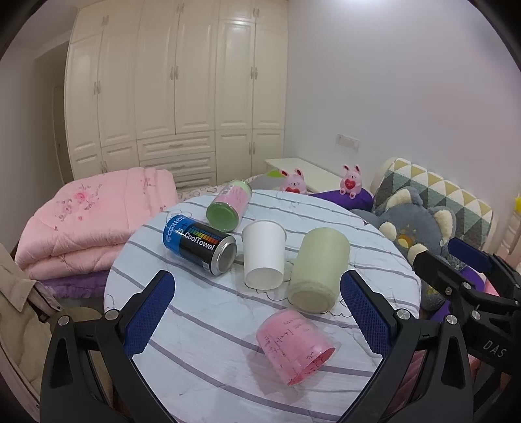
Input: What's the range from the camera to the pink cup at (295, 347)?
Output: 0.14 m.
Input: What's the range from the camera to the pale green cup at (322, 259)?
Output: 0.24 m.
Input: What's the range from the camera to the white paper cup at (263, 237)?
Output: 0.28 m.
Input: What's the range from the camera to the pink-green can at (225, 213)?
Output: 0.37 m.
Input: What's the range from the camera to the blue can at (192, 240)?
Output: 0.28 m.
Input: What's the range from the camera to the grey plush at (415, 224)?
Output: 0.63 m.
